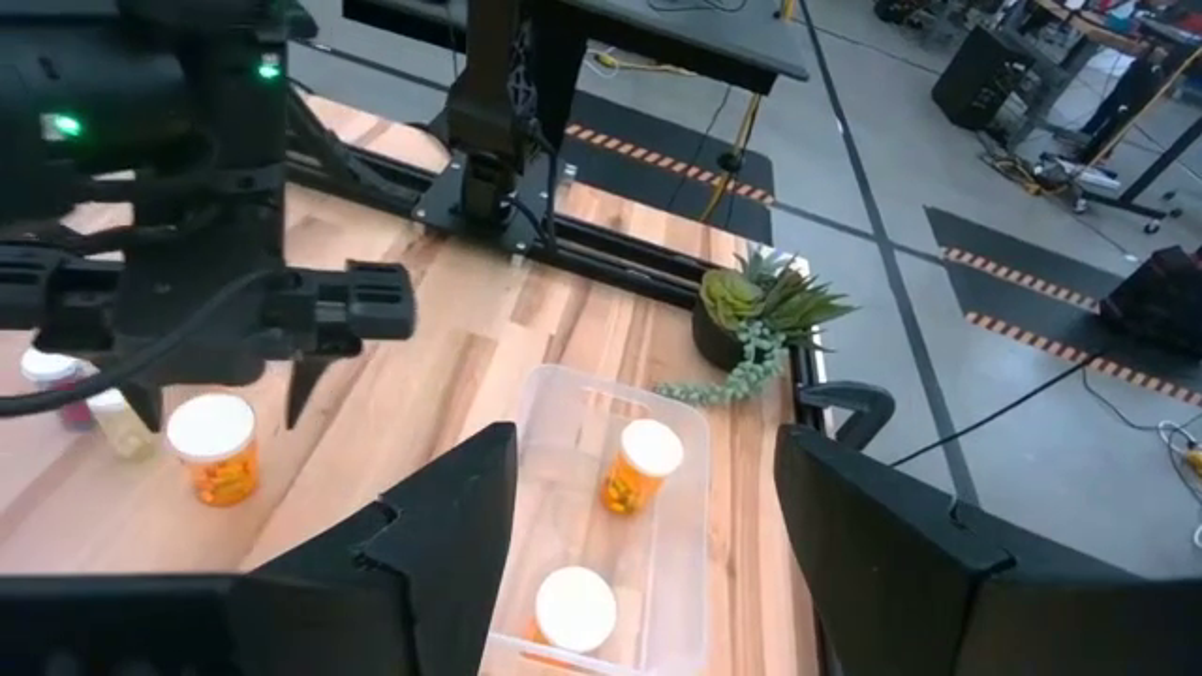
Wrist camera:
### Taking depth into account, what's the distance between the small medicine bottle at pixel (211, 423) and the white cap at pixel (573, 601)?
The estimated distance from the white cap at pixel (573, 601) to the small medicine bottle at pixel (211, 423) is 24.0cm.

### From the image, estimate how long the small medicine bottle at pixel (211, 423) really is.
Tip to tip, the small medicine bottle at pixel (211, 423) measures about 7.2cm.

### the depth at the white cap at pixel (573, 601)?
The depth of the white cap at pixel (573, 601) is 34.1cm.

